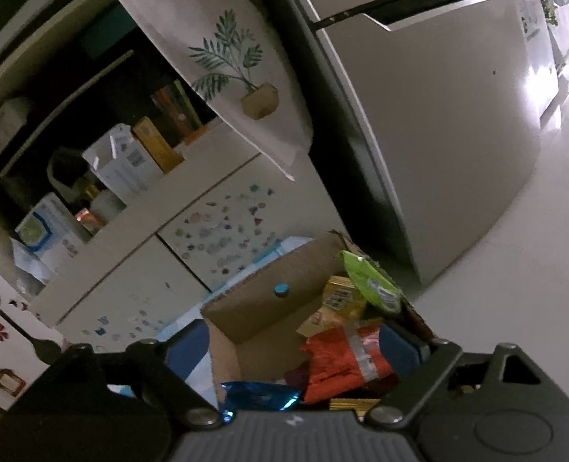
Report the depth value at the plant-print cloth at (235, 74).
(A) 38 cm (B) 61 cm (C) 15 cm (D) 24 cm
A
Report the depth value at the orange bag at (348, 363).
(A) 31 cm (B) 43 cm (C) 21 cm
C
Report the depth value at the spot at (515, 80).
(A) 96 cm (B) 50 cm
B
Report the depth value at the grey fridge at (436, 137).
(A) 46 cm (B) 91 cm (C) 182 cm (D) 23 cm
A
Report the depth value at the spot at (377, 185).
(A) 53 cm (B) 111 cm
A
Report the depth value at the box at (252, 309).
(A) 36 cm (B) 25 cm
A
What is the Euclidean distance between the box at (252, 309) and the grey fridge at (436, 137)?
(A) 24 cm (B) 39 cm (C) 64 cm (D) 15 cm
B
How much farther than the spot at (425, 325) is the spot at (103, 249) from the camera?
(A) 19 cm (B) 5 cm (C) 10 cm (D) 37 cm
A
